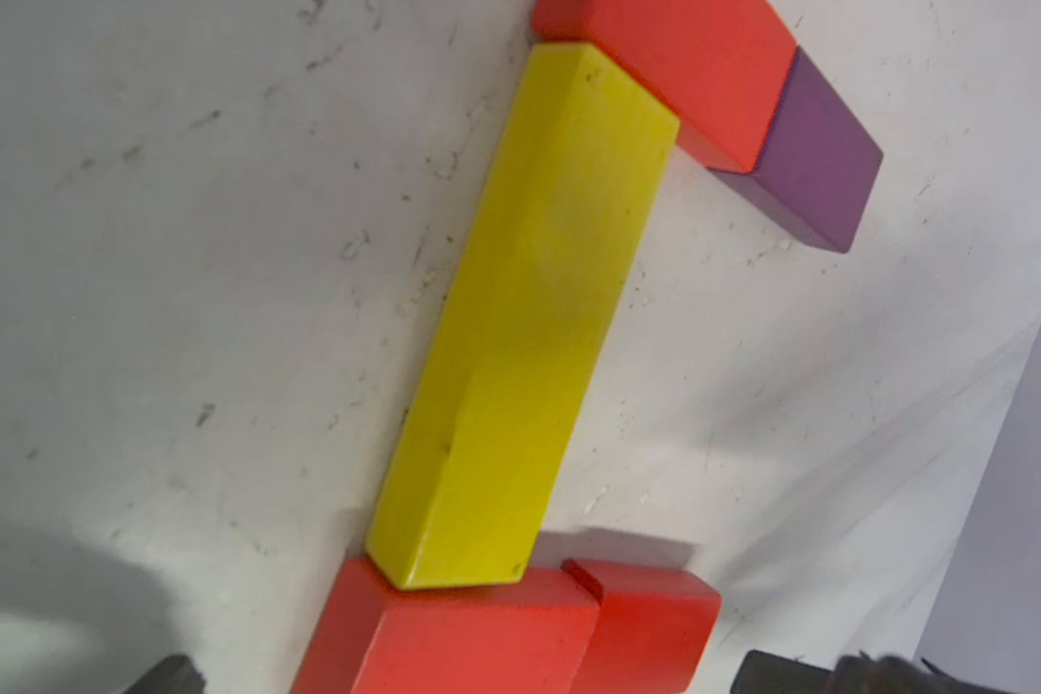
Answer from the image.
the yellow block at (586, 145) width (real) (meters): 0.03
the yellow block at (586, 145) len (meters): 0.09
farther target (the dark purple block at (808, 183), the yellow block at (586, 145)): dark purple block
